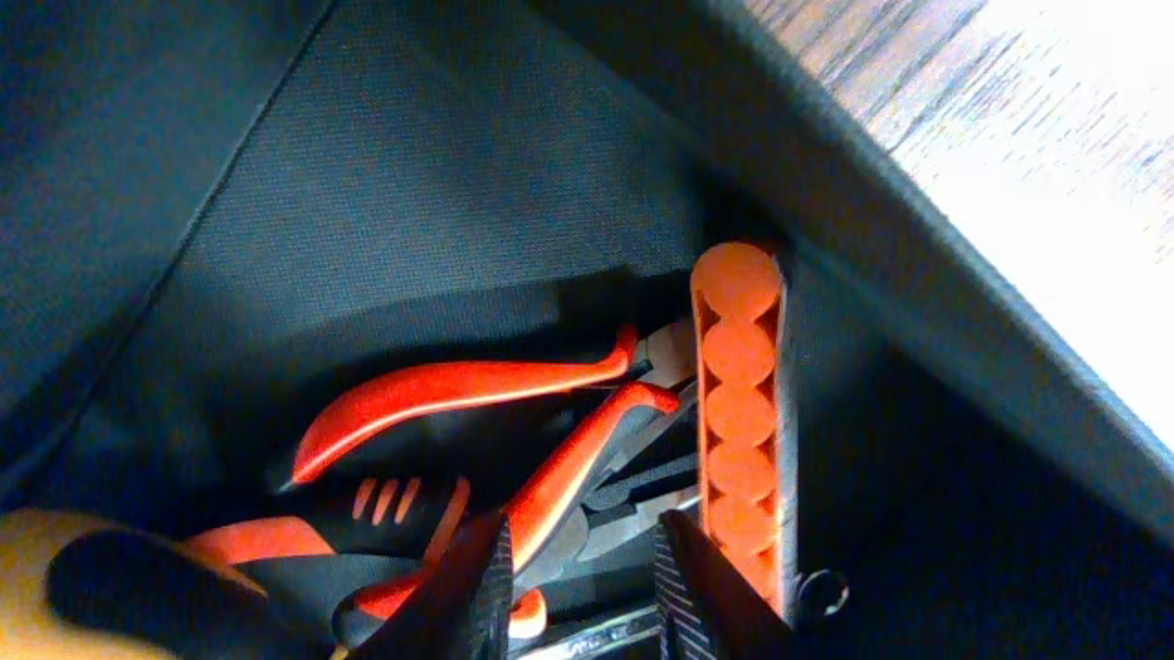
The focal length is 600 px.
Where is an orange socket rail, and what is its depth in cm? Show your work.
Position in the image: (740, 290)
Opposite edges: (699, 428), (779, 427)
Size in the image = √((779 − 699)² + (428 − 427)²) = 80 px
Real size ≈ 1.5 cm
Depth = focal length × real size / size in the image = 600 × 1.5 / 80 = 11.2 cm
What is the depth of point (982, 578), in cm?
12.9
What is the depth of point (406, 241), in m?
0.121
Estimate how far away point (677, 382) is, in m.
0.127
